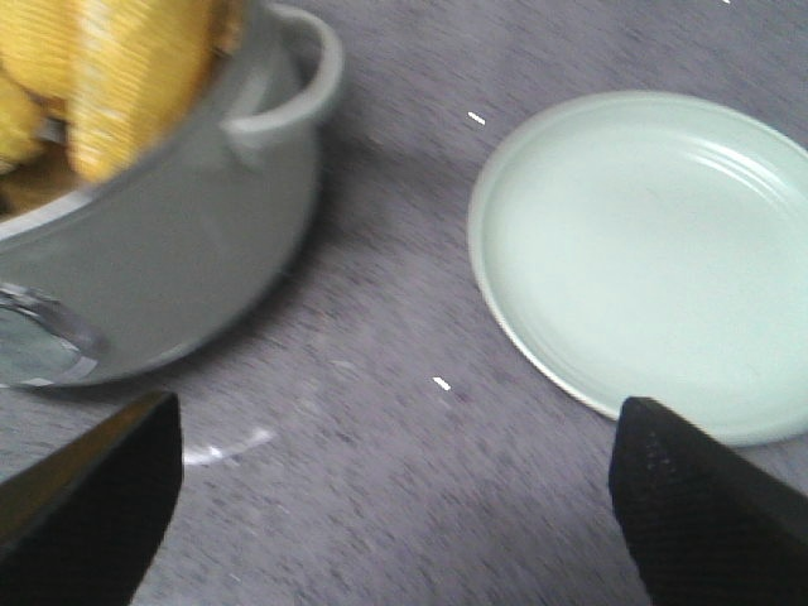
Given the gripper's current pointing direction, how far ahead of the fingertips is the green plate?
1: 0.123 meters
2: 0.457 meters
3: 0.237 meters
3: 0.237 meters
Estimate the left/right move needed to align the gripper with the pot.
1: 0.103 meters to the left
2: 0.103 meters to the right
1: 0.103 meters to the left
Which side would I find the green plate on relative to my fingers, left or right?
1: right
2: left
1: right
